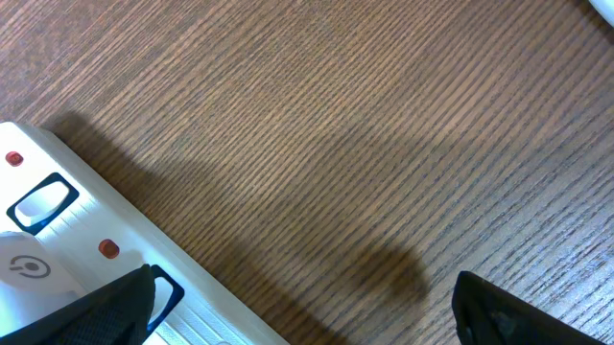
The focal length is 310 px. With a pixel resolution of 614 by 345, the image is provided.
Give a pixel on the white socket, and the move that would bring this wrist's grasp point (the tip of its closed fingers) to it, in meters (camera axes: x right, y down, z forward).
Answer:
(58, 230), offset (-0.089, -0.014, 0.017)

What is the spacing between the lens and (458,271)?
10.8 centimetres

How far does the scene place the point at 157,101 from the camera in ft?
0.439

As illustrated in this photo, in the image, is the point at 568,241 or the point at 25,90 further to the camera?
the point at 25,90

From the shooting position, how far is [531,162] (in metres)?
0.109

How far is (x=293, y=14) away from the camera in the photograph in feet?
0.425

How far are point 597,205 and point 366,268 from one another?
0.081 meters

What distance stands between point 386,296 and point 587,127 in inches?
3.62

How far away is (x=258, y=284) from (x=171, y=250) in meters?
0.035

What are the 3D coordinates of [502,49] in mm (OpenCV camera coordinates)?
(74, -46, 116)

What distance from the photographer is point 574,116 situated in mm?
109

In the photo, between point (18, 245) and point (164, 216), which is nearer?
point (18, 245)

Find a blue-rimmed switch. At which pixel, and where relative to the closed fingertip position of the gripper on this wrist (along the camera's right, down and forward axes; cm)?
(169, 293), offset (-4.5, 0.7, 1.0)

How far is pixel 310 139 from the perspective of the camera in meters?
0.121

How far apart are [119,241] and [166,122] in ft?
0.168

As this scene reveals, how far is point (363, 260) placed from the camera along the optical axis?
113 mm

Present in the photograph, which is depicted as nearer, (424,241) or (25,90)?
(424,241)

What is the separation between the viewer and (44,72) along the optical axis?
145 millimetres

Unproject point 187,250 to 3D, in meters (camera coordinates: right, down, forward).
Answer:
(-0.046, 0.031, 0.123)
